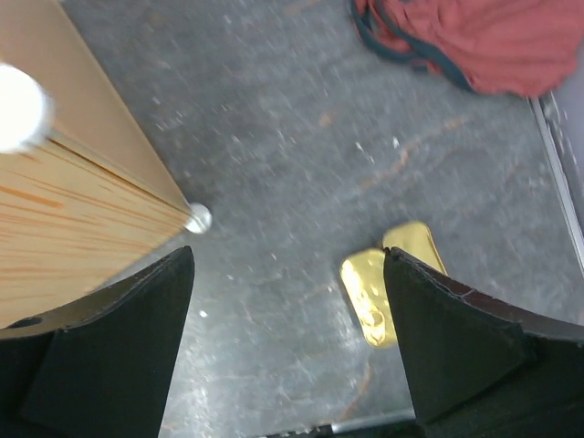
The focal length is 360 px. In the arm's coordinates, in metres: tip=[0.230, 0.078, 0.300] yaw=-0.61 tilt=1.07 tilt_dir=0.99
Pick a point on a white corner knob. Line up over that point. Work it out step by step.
White corner knob: pixel (25, 104)
Spot straight below the gripper: (302, 276)
Offset right in the picture ≈ -0.106 m
Offset up in the picture ≈ 0.063 m
Picture right, in the arm's axes = (cos(yaw), sin(yaw)) = (cos(-0.61), sin(-0.61)) = (0.820, -0.573)
Picture up, in the arm's axes = (-sin(yaw), cos(yaw)) = (0.573, 0.820)
Move = offset right × picture right + offset up × picture up = -0.106 × (0.820, -0.573) + 0.063 × (0.573, 0.820) = (-0.051, 0.112) m
Goal = tip + move = (0.230, 0.078) + (-0.051, 0.112) = (0.179, 0.190) m
Length of the move = √((-0.051)² + 0.112²) = 0.123 m
Lined up to begin with (within 0.02 m)? 0.123 ≥ 0.02, so no
